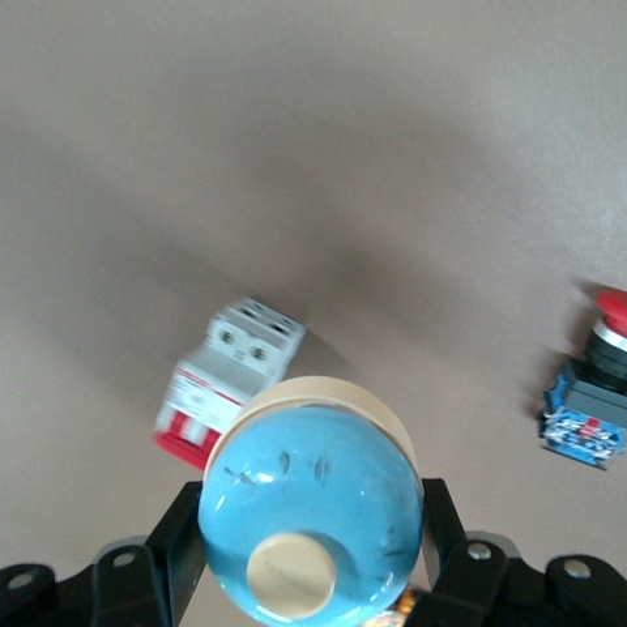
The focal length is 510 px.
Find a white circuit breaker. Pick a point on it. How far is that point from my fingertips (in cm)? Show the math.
Where the fingertips would meet: at (314, 499), depth ≈ 16.4 cm
White circuit breaker: at (244, 355), depth ≈ 24.2 cm
Forward = object depth - fingertip depth = 24.2 - 16.4 = 7.8 cm
Right of the fingertips ≈ -3.8 cm
Down from the fingertips ≈ -4.0 cm
Straight-line distance = sqrt(forward^2 + right^2 + down^2) = sqrt(7.8^2 + (-3.8)^2 + (-4.0)^2) = 9.6 cm
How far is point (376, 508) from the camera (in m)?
0.12
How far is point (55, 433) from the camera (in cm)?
34.3
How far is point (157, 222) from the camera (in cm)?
28.0
